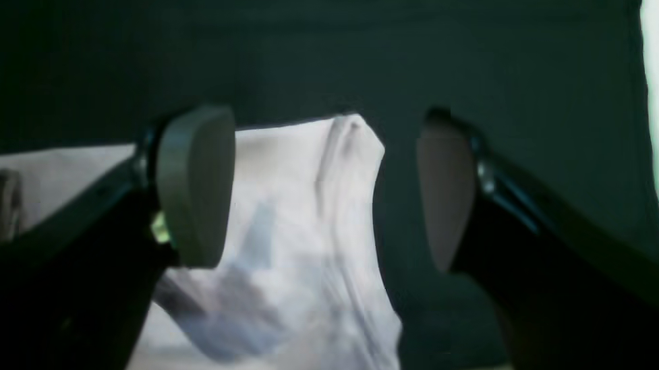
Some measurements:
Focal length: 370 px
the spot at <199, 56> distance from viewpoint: 26.3 centimetres
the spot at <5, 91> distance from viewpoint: 24.5 centimetres
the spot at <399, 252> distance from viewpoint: 28.7 centimetres
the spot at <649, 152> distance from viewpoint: 31.9 centimetres
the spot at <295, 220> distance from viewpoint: 26.1 centimetres
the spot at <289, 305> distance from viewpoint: 24.2 centimetres
